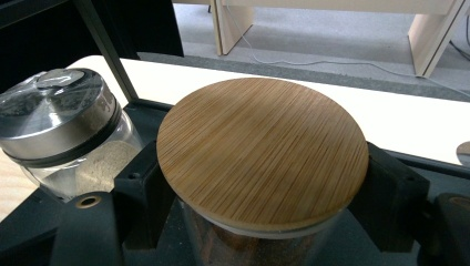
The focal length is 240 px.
How much is the width of the round wooden lid located at (263, 154)? (Unit: cm) Roughly is fine. Number only.
=> 5
checking depth order, the metal lid located at (58, 108) or the round wooden lid located at (263, 154) nearer the camera?
=> round wooden lid
